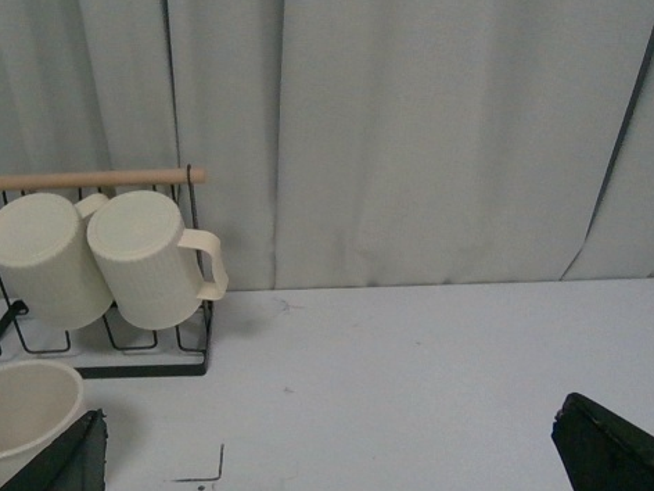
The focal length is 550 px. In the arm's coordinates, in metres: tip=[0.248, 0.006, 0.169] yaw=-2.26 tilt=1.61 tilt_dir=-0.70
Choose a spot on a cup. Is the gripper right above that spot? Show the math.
Cup: pixel (7, 414)
Where the gripper would land: below the picture
Offset right in the picture: about -0.202 m
Offset up in the picture: about 0.238 m
Picture right, in the arm's axes = (cos(yaw), sin(yaw)) = (cos(-2.26), sin(-2.26)) = (-0.636, -0.772)
Picture up, in the arm's axes = (-sin(yaw), cos(yaw)) = (0.772, -0.636)
Move = offset right * picture right + offset up * picture up = -0.202 * (-0.636, -0.772) + 0.238 * (0.772, -0.636) = (0.312, 0.005) m
New position = tip + move = (0.248, 0.006) + (0.312, 0.005) = (0.560, 0.011) m
Length of the move = sqrt(0.312^2 + 0.005^2) = 0.312 m
Lined up (within 0.02 m)? 0.312 >= 0.02, so no
